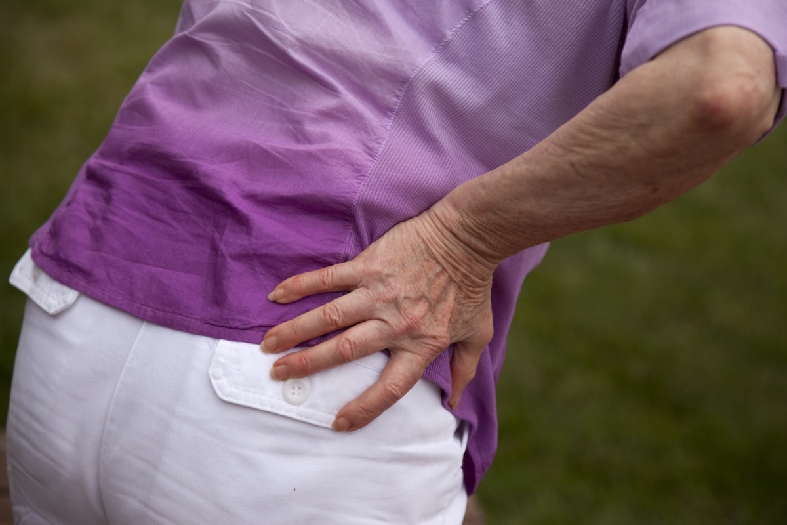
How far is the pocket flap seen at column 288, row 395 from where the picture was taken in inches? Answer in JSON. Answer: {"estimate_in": 29.8}
